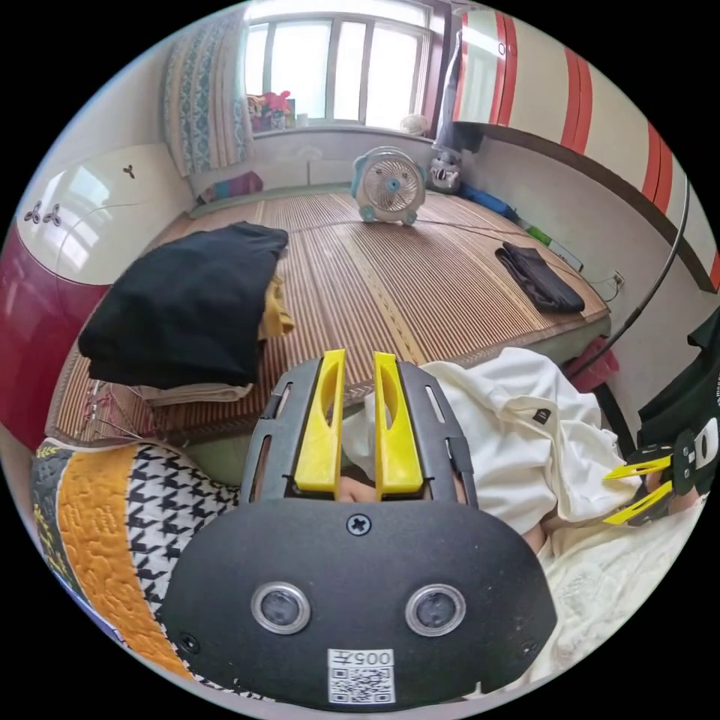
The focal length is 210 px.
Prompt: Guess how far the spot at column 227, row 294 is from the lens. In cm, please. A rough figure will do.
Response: 26

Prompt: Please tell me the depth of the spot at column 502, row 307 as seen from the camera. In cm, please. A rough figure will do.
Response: 57

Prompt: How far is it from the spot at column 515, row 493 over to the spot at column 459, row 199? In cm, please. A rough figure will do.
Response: 215

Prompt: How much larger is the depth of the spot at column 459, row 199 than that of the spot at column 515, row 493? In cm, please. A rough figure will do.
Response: 122

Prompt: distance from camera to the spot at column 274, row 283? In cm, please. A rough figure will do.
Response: 40

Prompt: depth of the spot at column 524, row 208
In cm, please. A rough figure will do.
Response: 122

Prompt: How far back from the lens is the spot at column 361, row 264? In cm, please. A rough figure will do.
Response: 62

